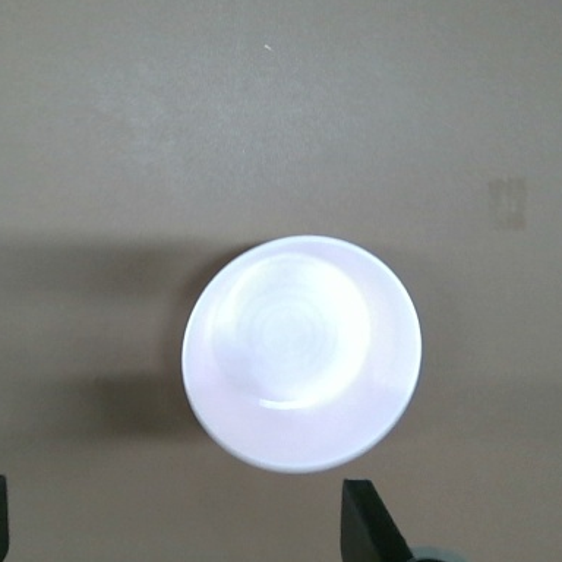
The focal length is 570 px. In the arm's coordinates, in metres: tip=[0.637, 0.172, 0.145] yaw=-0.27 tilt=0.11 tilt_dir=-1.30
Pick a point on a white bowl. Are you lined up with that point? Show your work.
White bowl: pixel (303, 343)
Where the gripper would land: (178, 338)
Offset right in the picture ≈ 0.071 m
Offset up in the picture ≈ -0.004 m
Picture right, in the arm's axes = (cos(yaw), sin(yaw)) = (cos(-0.27), sin(-0.27)) = (0.964, -0.267)
Picture up, in the arm's axes = (-sin(yaw), cos(yaw)) = (0.267, 0.964)
Move = offset right × picture right + offset up × picture up = 0.071 × (0.964, -0.267) + (-0.004) × (0.267, 0.964) = (0.067, -0.023) m
Goal = tip + move = (0.637, 0.172) + (0.067, -0.023) = (0.704, 0.149) m
Distance to move = √(0.067² + (-0.023)²) = 0.071 m
Lined up (within 0.02 m)? 0.071 ≥ 0.02, so no
